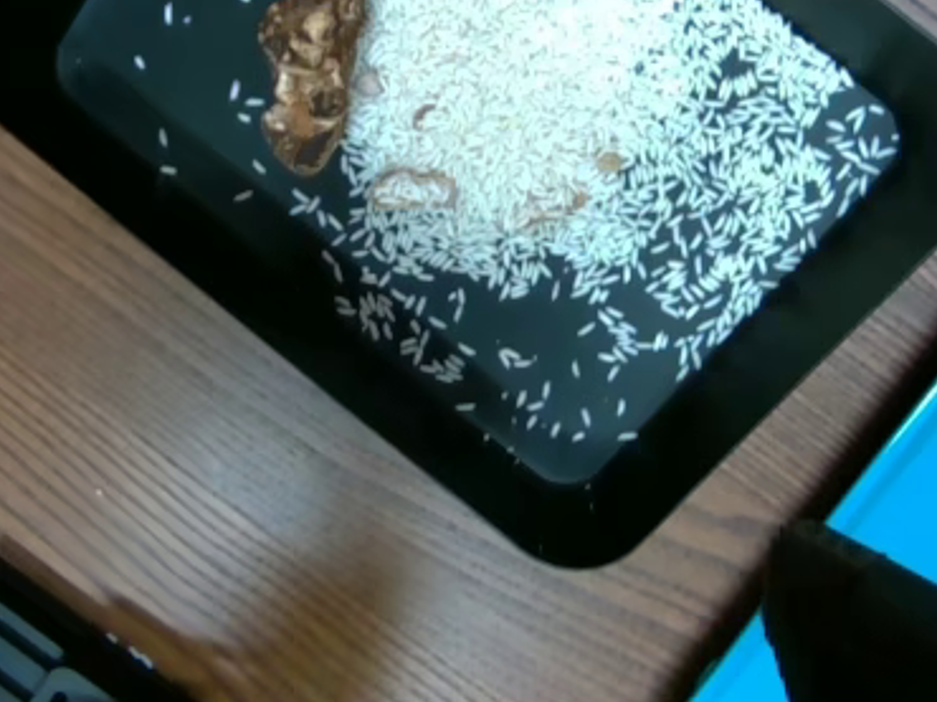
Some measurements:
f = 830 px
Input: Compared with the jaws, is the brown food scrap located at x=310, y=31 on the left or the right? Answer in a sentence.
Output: Relative to the gripper, the brown food scrap located at x=310, y=31 is on the left.
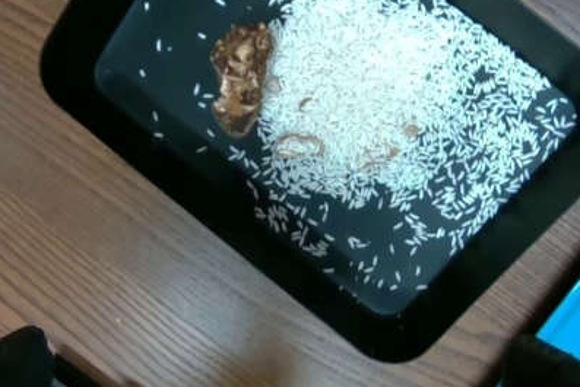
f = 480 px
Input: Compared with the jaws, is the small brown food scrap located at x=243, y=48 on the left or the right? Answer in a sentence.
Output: Relative to the gripper, the small brown food scrap located at x=243, y=48 is on the left.
